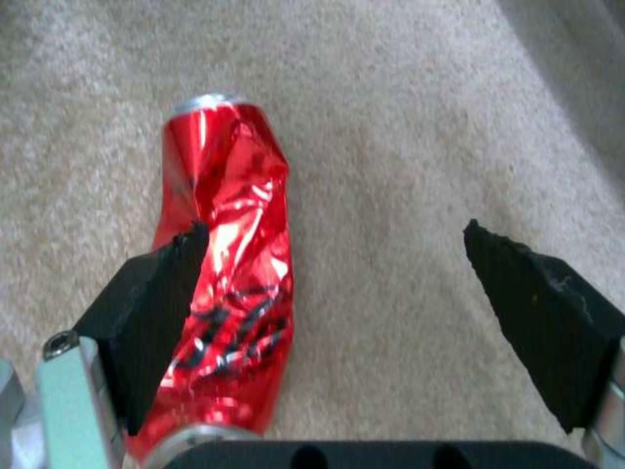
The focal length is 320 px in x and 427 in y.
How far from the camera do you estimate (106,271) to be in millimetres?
173

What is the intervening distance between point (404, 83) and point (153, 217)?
204mm

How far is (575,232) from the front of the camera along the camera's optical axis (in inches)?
10.36

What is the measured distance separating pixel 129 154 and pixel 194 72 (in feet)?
0.199

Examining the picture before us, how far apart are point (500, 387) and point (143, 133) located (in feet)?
0.866

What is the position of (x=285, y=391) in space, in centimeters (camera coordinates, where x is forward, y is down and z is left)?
(18.1, 6.7, 1.6)

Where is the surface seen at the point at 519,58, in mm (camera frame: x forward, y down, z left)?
(302, -127, -197)

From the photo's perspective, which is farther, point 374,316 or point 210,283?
point 374,316

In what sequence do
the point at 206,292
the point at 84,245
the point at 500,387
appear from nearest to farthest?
the point at 206,292 → the point at 84,245 → the point at 500,387

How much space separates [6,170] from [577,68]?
0.467 m

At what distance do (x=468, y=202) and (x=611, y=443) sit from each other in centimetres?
19.0

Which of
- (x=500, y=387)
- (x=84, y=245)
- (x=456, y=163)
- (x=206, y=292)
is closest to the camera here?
(x=206, y=292)

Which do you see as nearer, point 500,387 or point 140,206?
point 140,206

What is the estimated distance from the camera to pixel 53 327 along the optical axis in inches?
6.34

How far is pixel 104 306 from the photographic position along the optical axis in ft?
0.252

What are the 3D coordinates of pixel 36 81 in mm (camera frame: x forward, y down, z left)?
(189, -69, 165)

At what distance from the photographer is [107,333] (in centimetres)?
7.0

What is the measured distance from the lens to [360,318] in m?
0.202

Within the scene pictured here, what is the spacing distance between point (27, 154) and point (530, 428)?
0.334 metres

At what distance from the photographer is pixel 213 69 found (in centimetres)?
21.9

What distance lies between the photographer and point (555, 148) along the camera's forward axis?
283mm

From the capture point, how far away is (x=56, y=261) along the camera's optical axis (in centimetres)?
16.8
